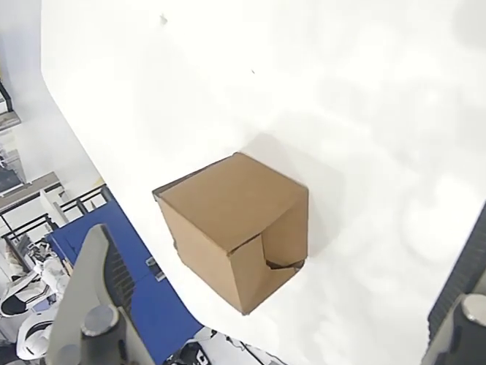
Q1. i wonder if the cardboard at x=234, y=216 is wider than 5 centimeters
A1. yep

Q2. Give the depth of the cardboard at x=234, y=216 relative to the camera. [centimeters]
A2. 24.1 centimeters

